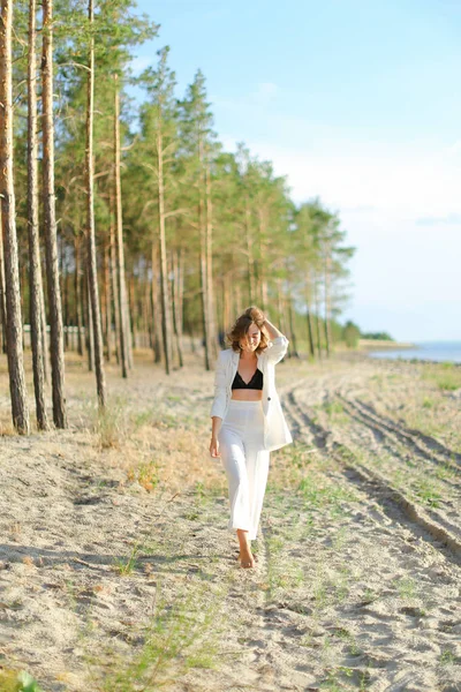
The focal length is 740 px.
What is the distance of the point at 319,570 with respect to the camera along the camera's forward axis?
7.18m

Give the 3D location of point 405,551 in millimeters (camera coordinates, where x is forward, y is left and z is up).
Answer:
(7945, -1866, -2199)

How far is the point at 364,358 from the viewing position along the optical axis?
2557 inches

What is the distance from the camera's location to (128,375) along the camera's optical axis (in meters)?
29.3

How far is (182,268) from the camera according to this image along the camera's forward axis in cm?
4994

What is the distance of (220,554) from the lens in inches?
296

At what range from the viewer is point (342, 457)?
46.9 ft

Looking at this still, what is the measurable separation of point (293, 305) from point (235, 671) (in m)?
52.7

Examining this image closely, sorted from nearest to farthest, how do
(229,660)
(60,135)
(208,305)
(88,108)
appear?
1. (229,660)
2. (88,108)
3. (60,135)
4. (208,305)

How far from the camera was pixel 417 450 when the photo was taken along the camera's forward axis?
48.9ft

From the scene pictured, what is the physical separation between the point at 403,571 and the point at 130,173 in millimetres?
27832

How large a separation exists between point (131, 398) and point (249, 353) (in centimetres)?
1426

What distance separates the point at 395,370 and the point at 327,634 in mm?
37339

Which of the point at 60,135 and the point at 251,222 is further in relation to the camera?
the point at 251,222

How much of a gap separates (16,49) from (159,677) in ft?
52.0

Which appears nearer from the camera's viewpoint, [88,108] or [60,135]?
[88,108]

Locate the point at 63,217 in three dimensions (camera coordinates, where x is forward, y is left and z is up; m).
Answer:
(26.11, 5.85, 4.51)

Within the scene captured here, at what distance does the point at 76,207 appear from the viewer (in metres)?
25.8

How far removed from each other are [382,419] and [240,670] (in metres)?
15.5

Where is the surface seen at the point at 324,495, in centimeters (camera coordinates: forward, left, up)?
(1078, -136, -216)

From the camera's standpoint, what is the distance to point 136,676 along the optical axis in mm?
4500

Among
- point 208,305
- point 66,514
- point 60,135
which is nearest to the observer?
point 66,514

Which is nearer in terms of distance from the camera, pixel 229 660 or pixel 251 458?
pixel 229 660
